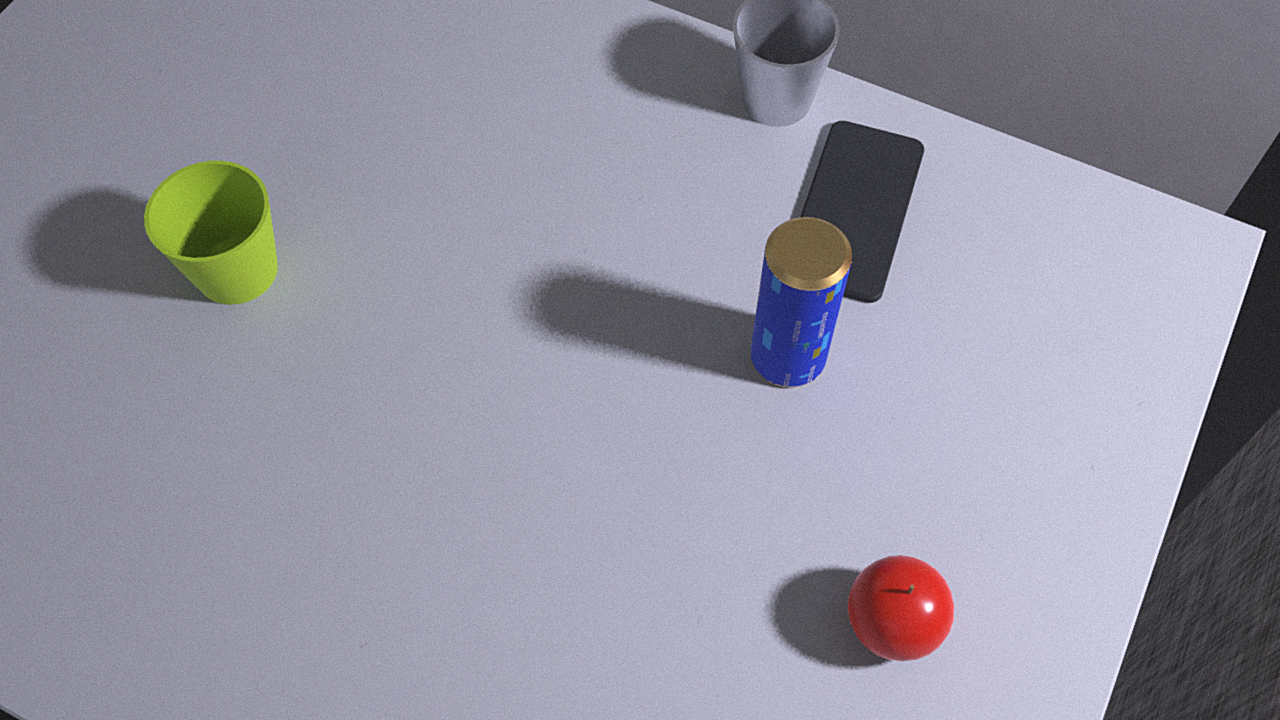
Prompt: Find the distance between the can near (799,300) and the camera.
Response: Roughly 79.5 cm from the viewpoint.

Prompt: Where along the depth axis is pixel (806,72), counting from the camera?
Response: Somewhere near 94.2 cm.

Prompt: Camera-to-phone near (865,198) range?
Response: It's 96.5 cm away.

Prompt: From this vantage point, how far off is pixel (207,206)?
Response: I'd estimate 92.6 cm.

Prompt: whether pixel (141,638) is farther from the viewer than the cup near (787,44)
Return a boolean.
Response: False

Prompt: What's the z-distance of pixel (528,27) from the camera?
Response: 105.8 cm.

